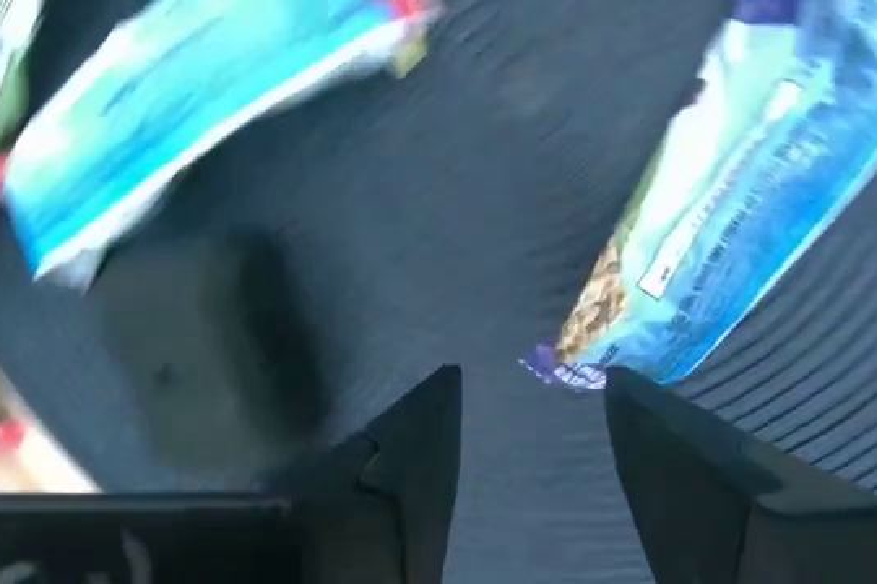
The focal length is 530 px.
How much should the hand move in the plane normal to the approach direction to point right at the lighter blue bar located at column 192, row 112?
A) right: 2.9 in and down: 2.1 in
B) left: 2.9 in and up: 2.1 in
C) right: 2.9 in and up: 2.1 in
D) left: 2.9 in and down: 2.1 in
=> B
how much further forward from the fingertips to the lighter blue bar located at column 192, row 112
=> 0.9 in
